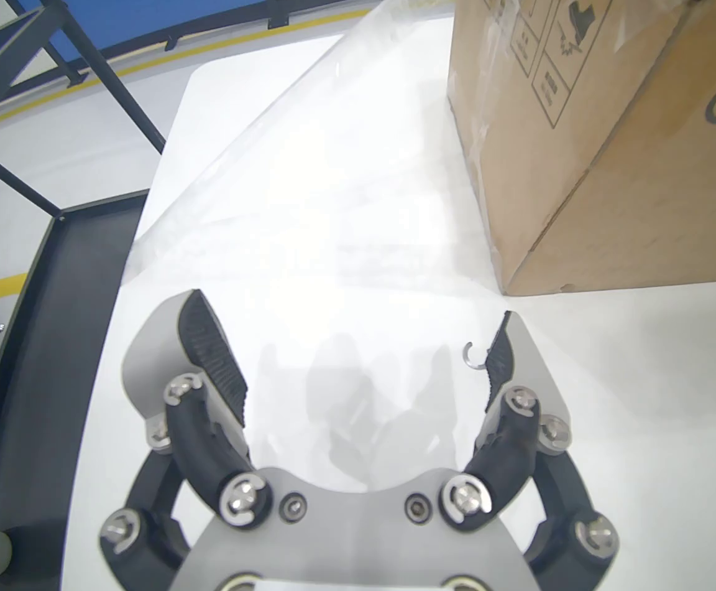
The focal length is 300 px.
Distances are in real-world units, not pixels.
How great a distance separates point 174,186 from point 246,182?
8.1 cm

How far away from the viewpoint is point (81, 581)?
15.9cm

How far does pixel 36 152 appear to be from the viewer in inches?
59.13

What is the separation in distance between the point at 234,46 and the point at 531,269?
2407mm

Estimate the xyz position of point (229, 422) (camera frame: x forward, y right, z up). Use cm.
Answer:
(8.5, -3.8, -3.8)

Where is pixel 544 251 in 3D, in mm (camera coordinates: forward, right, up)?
(152, 96, 23)

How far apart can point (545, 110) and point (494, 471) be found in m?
0.145

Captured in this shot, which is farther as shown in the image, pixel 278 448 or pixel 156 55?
pixel 156 55

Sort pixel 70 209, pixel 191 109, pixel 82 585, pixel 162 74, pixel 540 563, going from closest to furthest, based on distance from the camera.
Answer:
pixel 540 563 < pixel 82 585 < pixel 191 109 < pixel 70 209 < pixel 162 74

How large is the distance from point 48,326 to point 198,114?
1.517 feet

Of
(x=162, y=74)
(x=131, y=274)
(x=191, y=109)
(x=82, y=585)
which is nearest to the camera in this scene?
(x=82, y=585)

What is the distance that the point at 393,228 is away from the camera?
238 millimetres

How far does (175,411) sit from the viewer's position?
76mm

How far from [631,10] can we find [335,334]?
19.5 centimetres

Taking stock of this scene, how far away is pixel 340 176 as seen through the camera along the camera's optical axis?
10.68 inches

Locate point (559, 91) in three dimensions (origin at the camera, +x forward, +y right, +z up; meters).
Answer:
(0.114, 0.081, 0.082)

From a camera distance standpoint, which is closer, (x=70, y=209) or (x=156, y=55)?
(x=70, y=209)

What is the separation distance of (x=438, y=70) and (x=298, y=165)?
0.193 meters

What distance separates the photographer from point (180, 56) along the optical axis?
1843 mm

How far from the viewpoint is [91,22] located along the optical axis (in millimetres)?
1685

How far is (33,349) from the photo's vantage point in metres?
0.462

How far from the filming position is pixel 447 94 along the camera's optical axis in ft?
0.971

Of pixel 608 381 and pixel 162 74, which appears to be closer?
pixel 608 381
